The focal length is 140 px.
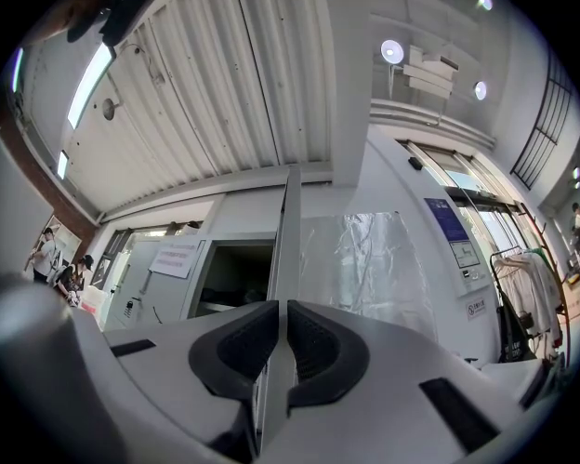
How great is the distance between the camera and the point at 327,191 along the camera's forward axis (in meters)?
1.218

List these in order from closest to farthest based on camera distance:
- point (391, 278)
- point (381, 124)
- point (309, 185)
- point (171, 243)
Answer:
point (391, 278) < point (171, 243) < point (309, 185) < point (381, 124)

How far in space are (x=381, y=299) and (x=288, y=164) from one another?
1.368m

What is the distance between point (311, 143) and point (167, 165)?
5.499ft

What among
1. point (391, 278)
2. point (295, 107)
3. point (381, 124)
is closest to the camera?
point (391, 278)

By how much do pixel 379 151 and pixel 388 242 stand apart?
1781mm

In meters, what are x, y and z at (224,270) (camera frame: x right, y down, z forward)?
(-0.264, 0.155, 0.527)

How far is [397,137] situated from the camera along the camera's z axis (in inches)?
89.73

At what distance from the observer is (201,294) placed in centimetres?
40.0

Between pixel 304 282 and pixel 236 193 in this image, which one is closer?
pixel 304 282

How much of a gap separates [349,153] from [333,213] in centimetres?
49.1

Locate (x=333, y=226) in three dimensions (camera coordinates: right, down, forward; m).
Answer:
(0.165, -0.021, 0.525)

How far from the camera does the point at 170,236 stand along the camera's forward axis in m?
0.518

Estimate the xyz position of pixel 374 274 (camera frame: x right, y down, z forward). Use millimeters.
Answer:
(263, 134, 395)

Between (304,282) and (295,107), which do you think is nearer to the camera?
(304,282)

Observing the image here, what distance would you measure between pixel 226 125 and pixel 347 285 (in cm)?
148.4

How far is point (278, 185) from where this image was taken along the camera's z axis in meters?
1.356

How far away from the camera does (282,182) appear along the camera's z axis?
130.6 centimetres

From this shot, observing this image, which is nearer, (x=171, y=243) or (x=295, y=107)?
(x=171, y=243)

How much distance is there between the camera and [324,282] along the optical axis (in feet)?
1.352

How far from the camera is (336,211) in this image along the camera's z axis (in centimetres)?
107.6

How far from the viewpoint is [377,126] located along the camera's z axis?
6.980 ft

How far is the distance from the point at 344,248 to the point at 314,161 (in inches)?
44.81
